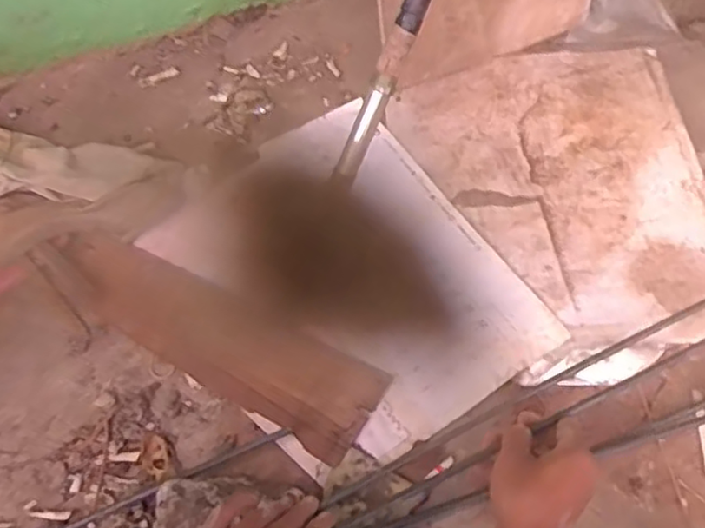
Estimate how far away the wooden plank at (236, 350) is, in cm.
70.8
